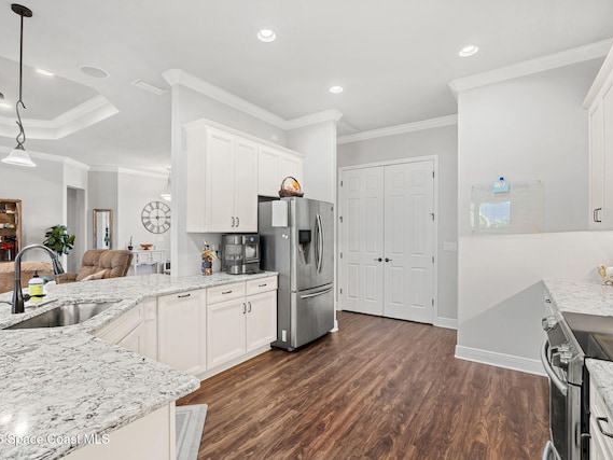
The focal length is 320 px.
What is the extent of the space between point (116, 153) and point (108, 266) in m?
2.73

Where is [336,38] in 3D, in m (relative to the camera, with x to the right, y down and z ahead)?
(0.25, -1.60, 2.65)

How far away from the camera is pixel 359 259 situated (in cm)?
516

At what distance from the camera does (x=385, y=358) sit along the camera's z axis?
131 inches

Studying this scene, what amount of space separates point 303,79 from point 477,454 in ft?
11.3

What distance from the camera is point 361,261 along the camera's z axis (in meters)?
5.14

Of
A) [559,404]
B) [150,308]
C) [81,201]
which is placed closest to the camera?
[559,404]

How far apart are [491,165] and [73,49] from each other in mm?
4013

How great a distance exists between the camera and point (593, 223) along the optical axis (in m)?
2.52

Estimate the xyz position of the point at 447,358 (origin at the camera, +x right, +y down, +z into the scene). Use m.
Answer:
(1.48, 1.34, 3.32)

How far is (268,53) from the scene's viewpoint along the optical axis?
287 centimetres

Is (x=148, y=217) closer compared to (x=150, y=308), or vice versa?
(x=150, y=308)

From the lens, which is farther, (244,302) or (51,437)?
(244,302)

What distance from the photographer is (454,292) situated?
4353 millimetres

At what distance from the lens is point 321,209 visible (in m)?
3.86

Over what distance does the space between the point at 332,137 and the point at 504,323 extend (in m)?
2.92

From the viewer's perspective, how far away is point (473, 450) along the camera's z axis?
191 centimetres

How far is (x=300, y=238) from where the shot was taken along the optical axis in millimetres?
3538

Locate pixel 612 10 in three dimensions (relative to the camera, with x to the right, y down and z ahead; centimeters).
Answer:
(220, -158, 227)

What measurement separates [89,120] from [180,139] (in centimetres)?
268

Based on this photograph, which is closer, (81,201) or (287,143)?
(287,143)

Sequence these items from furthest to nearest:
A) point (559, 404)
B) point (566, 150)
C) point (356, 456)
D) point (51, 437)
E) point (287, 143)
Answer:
point (287, 143) > point (566, 150) > point (356, 456) > point (559, 404) > point (51, 437)

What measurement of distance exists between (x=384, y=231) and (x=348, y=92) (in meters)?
2.17
